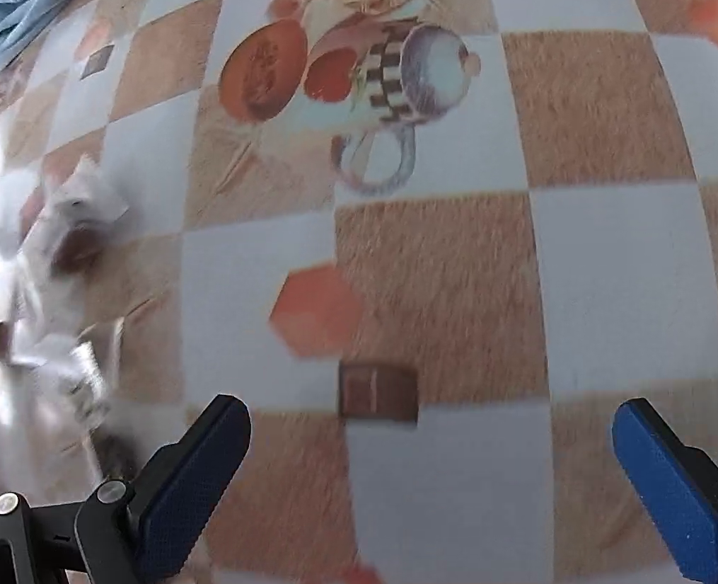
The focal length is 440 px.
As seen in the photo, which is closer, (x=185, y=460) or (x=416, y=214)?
(x=185, y=460)

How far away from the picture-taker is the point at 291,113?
0.166m

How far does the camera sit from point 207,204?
0.564 ft

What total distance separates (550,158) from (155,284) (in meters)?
0.168

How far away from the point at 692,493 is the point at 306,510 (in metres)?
0.129

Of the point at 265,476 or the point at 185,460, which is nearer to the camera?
the point at 185,460

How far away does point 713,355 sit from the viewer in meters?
0.112

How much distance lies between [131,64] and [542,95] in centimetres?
22.5

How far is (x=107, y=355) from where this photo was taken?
179mm

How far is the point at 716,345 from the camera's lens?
0.112 meters

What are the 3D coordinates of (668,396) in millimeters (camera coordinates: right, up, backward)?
(103, -38, -115)

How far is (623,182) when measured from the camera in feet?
0.420

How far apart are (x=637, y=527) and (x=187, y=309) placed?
0.191 meters

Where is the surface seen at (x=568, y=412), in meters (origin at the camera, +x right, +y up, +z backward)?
(0.067, -0.041, -0.125)

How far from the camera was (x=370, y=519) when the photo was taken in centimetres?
13.9

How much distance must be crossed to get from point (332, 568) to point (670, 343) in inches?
5.84

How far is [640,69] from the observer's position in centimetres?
13.0

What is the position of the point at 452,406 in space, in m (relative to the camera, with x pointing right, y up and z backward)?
(0.030, -0.038, -0.136)

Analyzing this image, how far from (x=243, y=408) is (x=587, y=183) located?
0.438 feet

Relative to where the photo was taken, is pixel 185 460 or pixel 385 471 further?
pixel 385 471

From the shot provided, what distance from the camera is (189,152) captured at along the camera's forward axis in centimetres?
17.9
